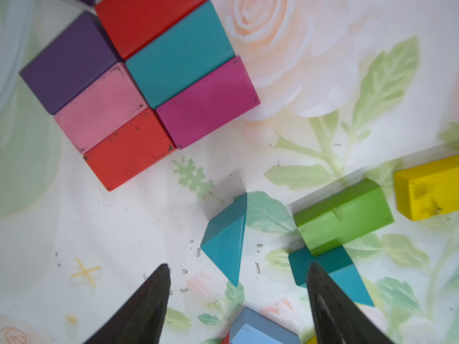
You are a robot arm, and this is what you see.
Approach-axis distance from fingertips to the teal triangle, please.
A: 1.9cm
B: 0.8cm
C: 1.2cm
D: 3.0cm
D
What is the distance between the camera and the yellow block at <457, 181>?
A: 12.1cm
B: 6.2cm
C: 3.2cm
A
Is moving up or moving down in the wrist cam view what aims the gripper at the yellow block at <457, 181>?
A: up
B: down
A
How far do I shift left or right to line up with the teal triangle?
0.8cm left
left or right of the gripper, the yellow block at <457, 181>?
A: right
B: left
A
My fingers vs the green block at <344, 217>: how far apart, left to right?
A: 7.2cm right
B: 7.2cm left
A
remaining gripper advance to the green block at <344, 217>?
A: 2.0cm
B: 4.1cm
B
